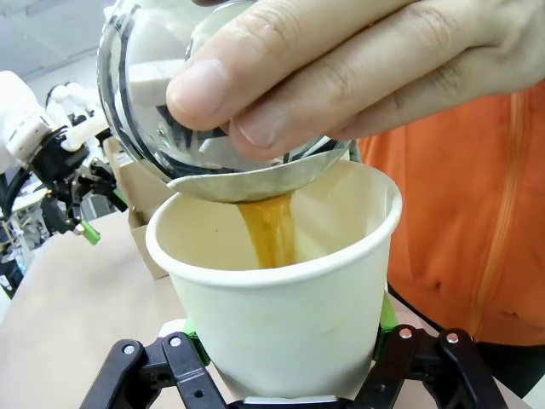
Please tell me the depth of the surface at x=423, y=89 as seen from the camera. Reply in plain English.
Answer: Around 78 mm.
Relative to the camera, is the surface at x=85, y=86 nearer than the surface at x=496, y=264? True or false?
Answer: false
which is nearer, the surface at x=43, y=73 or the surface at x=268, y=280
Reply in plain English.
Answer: The surface at x=268, y=280 is nearer the lens.
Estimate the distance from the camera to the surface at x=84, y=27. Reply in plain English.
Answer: Estimated at 3301 mm.
